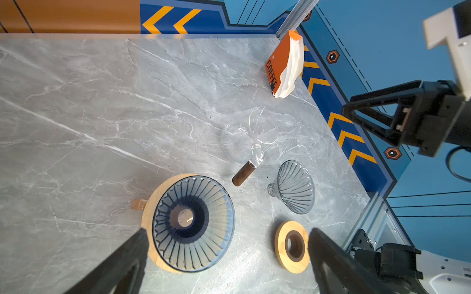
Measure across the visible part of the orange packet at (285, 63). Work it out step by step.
Real span ~ 11.8 cm
Opposite edges: (270, 56), (302, 72)
Span in the image = sqrt((302 - 270)**2 + (72 - 56)**2) = 36 px
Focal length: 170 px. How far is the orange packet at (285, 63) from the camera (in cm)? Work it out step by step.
Distance from the camera = focal length * real span / span in the image = 170 * 11.8 / 36 = 55.7 cm
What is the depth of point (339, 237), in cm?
48.5
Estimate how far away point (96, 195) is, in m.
0.275
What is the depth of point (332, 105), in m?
0.689
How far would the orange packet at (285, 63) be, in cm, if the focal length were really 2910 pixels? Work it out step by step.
Distance from the camera = focal length * real span / span in the image = 2910 * 11.8 / 36 = 953.8 cm
